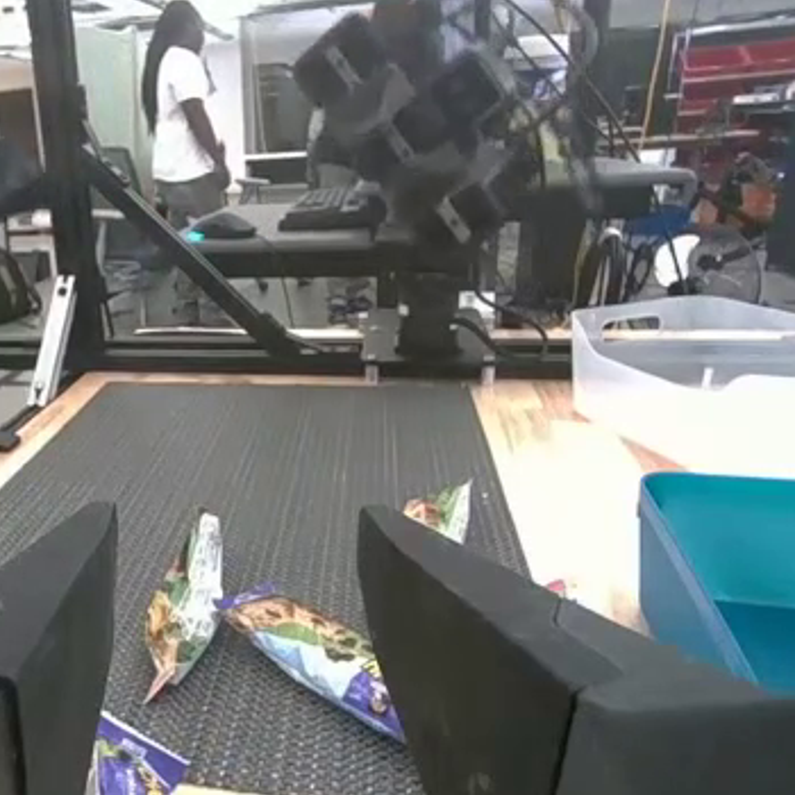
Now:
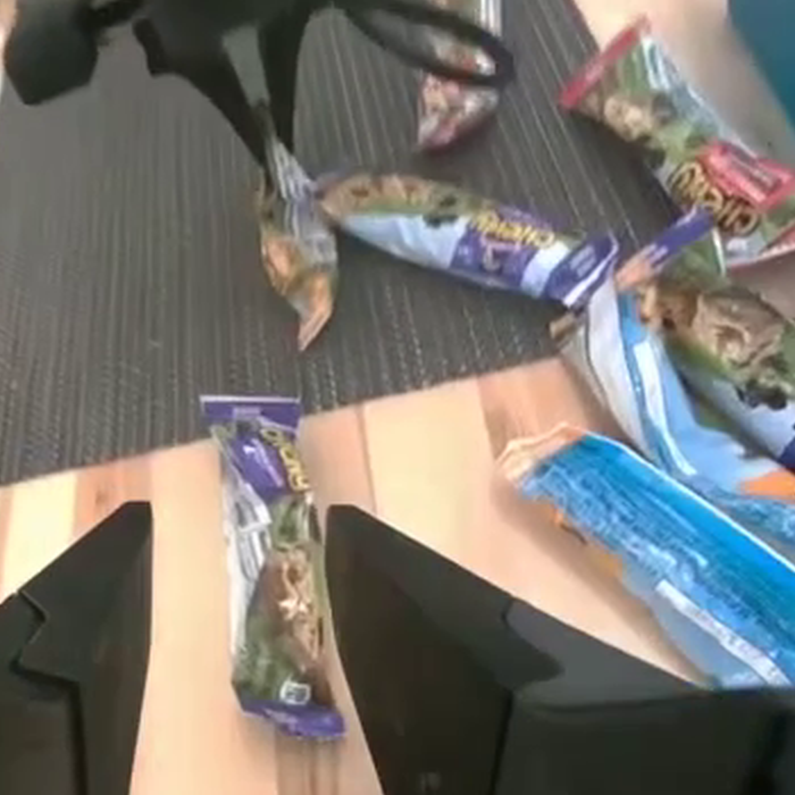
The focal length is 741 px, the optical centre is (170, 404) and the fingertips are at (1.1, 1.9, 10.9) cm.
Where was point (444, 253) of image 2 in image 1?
[338, 685]
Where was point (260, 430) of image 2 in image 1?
[138, 766]
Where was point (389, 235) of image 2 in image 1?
[291, 657]
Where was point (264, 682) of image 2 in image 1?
out of view
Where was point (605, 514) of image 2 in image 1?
out of view
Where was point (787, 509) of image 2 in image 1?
out of view
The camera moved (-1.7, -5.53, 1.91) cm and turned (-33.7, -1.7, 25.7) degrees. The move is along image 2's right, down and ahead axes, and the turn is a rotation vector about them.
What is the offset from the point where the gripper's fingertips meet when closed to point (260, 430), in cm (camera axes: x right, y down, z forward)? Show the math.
Same point in image 1: (138, 766)
Lens distortion: small
Without the rotation = (138, 766) rotated by (33.7, 1.7, -25.7) degrees = (214, 293)
Parallax in y = 293 - 430 = -137 px
Pixels from centre = 293 - 404 = -111 px
Depth = (focal length × move down - pixels from centre × move ahead) / parallax = (741 × (-5.53) - (-111) × 1.91) / (-137) = (-4097.73 - (-212.01)) / (-137) = -3885.72 / (-137) = 28.4 cm
Right of the camera = (x - centre x) × depth / focal length = (260 - 170) × 28.4 / 741 = 3.4 cm
Down from the camera = (y - centre y) × depth / focal length = (430 - 404) × 28.4 / 741 = 1.0 cm
From the fingertips = (right, down, depth) - fingertips = (3.4, 1.0, 28.4) - (1.1, 1.9, 10.9) = (2.3, -0.9, 17.5) cm
If I closed now, would that point be between the fingertips? no
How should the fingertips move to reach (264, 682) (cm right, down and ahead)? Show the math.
Same point in image 1: out of view, so can't triangulate
Depth by eye ≈ 23.9 cm
Right of the camera = (x - centre x) × depth / focal length = (264 - 170) × 23.9 / 741 = 3.0 cm
Down from the camera = (y - centre y) × depth / focal length = (682 - 404) × 23.9 / 741 = 9.0 cm
From the fingertips = (right, down, depth) - fingertips = (3.0, 9.0, 23.9) - (1.1, 1.9, 10.9) = (1.9, 7.1, 13.0) cm
If I closed now, would that point be between the fingertips? no
